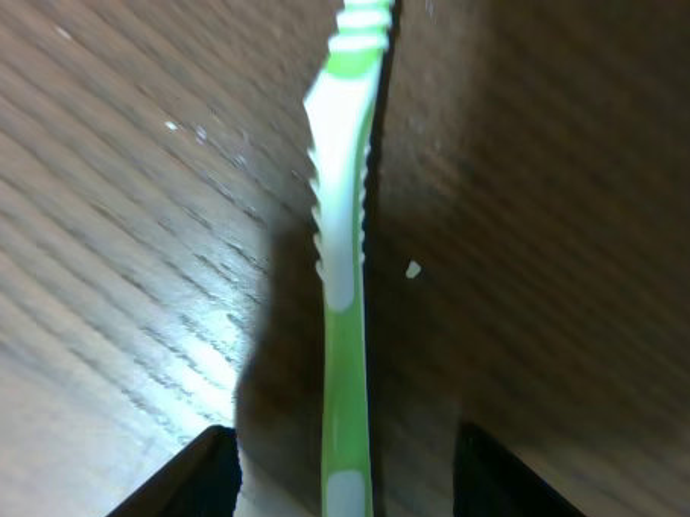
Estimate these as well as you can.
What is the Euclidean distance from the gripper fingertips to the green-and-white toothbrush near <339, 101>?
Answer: Roughly 6.4 cm.
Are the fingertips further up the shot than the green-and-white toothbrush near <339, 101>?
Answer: No.
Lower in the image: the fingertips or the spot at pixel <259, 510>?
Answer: The spot at pixel <259, 510>.
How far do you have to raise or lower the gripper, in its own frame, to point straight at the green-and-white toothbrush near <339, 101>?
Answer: Up by 6.2 cm.
